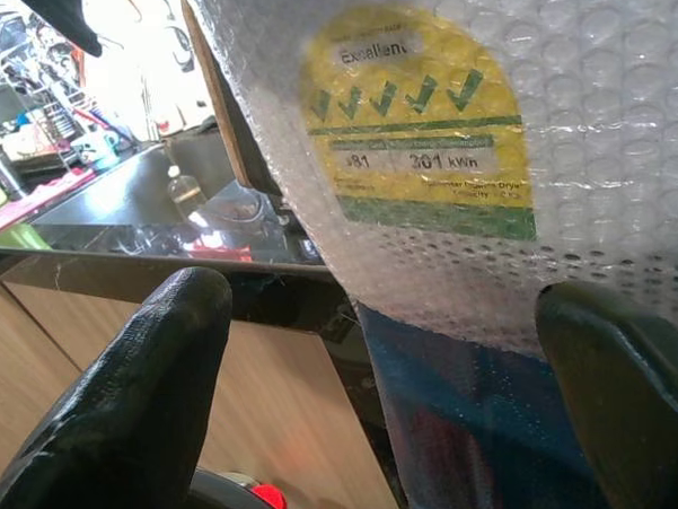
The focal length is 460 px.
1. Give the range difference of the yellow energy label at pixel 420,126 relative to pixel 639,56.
39 millimetres more distance.
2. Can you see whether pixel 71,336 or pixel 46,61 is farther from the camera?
Pixel 46,61 is farther.
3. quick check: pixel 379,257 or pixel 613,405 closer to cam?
It looks like pixel 613,405 is nearer.
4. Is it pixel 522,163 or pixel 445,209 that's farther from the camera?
Pixel 445,209 is farther.
